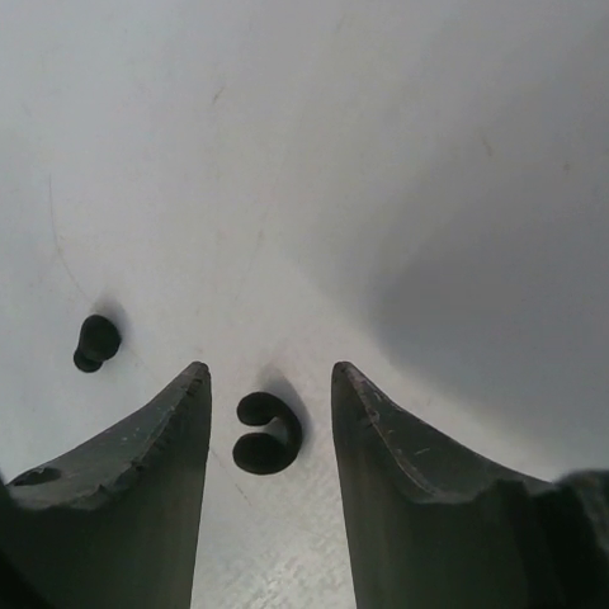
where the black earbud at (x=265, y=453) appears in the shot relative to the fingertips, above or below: below
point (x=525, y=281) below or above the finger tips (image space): above
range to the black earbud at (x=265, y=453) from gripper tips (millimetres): 42
